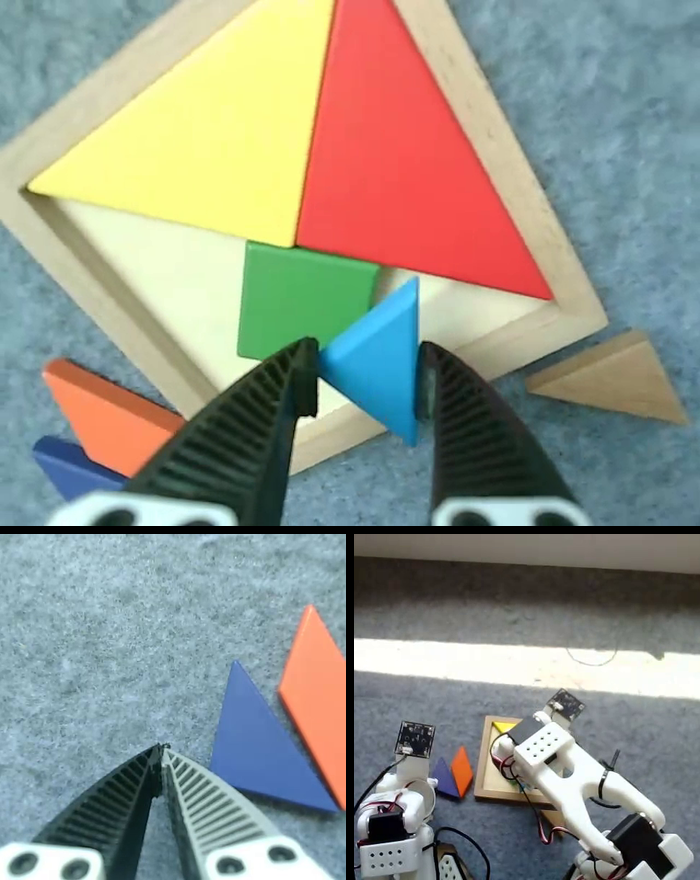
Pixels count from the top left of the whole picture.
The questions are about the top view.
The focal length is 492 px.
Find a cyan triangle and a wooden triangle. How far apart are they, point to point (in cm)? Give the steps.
Cyan triangle: pixel (377, 367), depth ~ 11.6 cm
Wooden triangle: pixel (613, 379), depth ~ 13.5 cm
Gap across the image ~ 6.5 cm
Depth gap = 13.5 - 11.6 = 1.9 cm
Distance = sqrt(gap across the image**2 + depth gap**2) = sqrt(6.5**2 + 1.9**2) = 6.8 cm
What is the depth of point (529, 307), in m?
0.135
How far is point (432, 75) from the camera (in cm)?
10.8
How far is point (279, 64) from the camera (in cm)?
10.9
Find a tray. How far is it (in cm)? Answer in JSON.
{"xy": [536, 219], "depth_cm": 11.9}
